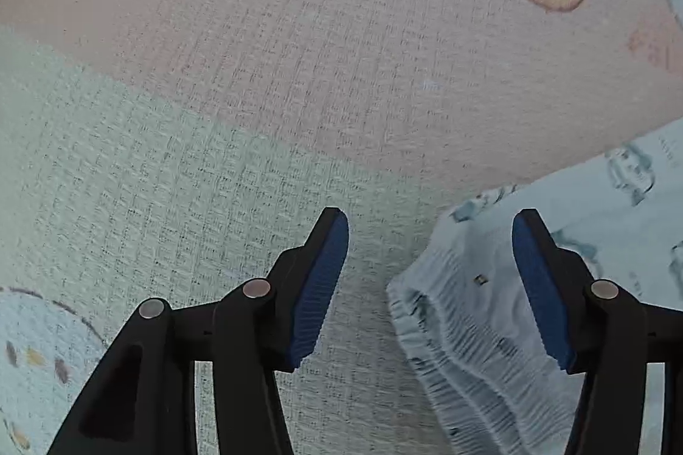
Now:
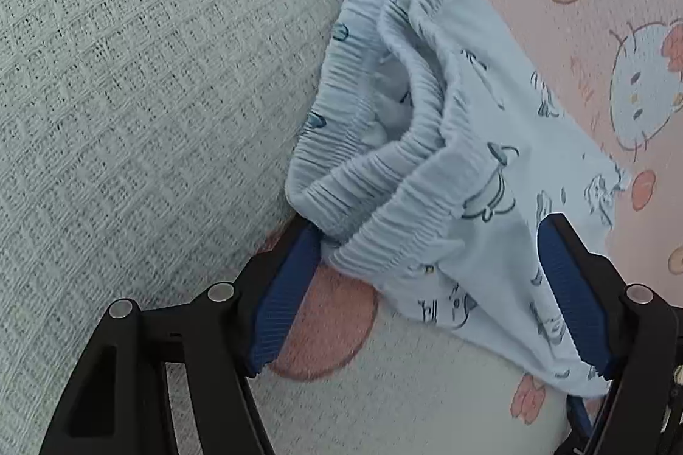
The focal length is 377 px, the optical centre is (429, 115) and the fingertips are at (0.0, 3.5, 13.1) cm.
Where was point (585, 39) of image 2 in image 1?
[626, 10]
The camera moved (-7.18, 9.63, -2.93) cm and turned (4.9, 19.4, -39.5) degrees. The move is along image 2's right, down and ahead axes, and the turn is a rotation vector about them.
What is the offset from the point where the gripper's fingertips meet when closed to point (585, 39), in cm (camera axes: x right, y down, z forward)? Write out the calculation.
In image 1: (626, 10)
Lens distortion: too large to triangulate
Depth by eye ≈ 32.4 cm
Right of the camera ≈ 14.5 cm
Down from the camera ≈ -7.1 cm
Offset = (right, down, depth) - fingertips = (14.5, -7.1, 32.4) - (0.0, 3.5, 13.1) = (14.5, -10.6, 19.3) cm
Between the fingers? no
